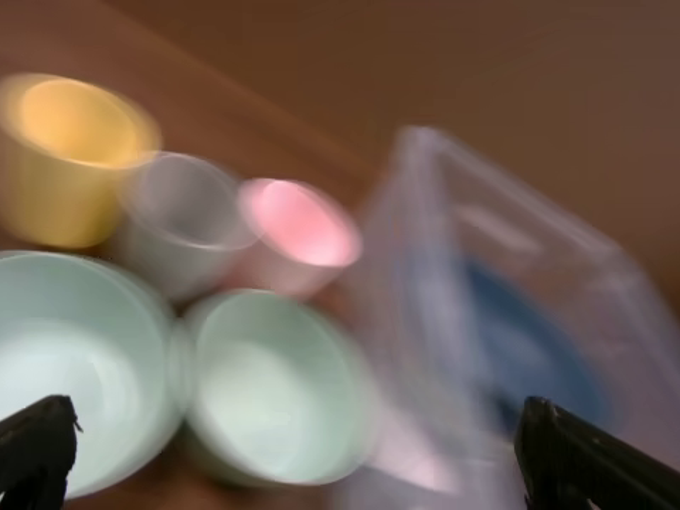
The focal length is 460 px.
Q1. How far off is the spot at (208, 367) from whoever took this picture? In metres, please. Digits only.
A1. 0.285

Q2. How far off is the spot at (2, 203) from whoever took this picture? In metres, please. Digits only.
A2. 0.273

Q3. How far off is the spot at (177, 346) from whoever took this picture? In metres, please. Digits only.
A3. 0.281

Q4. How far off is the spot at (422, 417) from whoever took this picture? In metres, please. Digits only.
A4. 0.366

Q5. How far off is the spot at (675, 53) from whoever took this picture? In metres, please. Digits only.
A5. 0.564

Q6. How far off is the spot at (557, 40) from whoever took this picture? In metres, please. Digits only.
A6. 0.556

